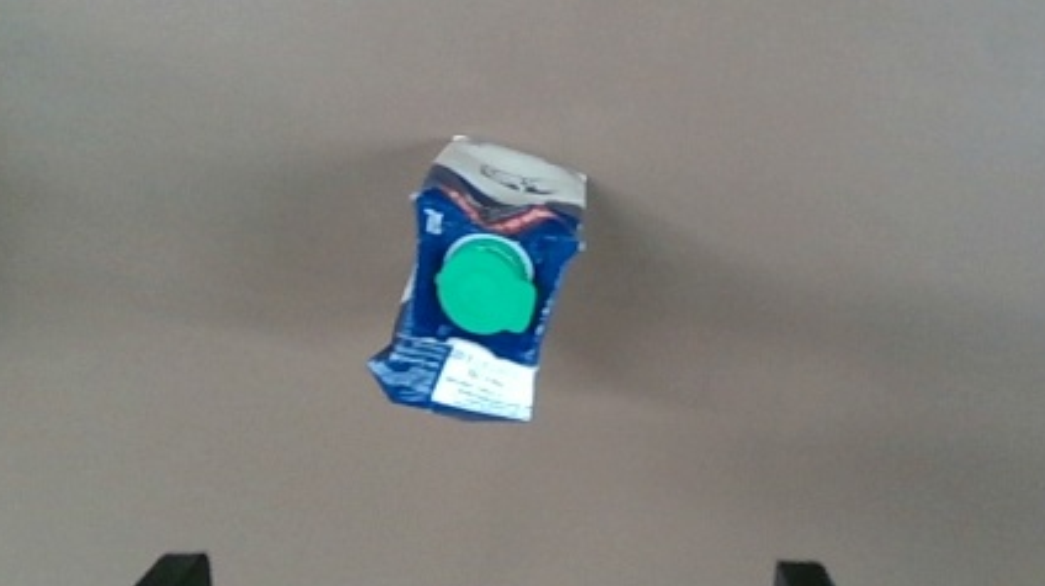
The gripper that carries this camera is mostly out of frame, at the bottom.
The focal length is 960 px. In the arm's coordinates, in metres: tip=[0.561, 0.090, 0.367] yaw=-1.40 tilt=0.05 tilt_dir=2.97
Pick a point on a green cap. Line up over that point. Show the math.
Green cap: pixel (486, 289)
Where the gripper would land: (538, 325)
Offset right in the image ≈ -0.018 m
Offset up in the image ≈ 0.014 m
Image right, in the arm's axes = (cos(yaw), sin(yaw)) = (cos(-1.40), sin(-1.40)) = (0.170, -0.985)
Image up, in the arm's axes = (-sin(yaw), cos(yaw)) = (0.985, 0.170)
Move = offset right * image right + offset up * image up = -0.018 * (0.170, -0.985) + 0.014 * (0.985, 0.170) = (0.011, 0.020) m
Goal = tip + move = (0.561, 0.090) + (0.011, 0.020) = (0.572, 0.110) m
Distance to move = sqrt(0.011^2 + 0.020^2) = 0.023 m
Lined up to begin with (within 0.02 m)? 0.023 >= 0.02, so no
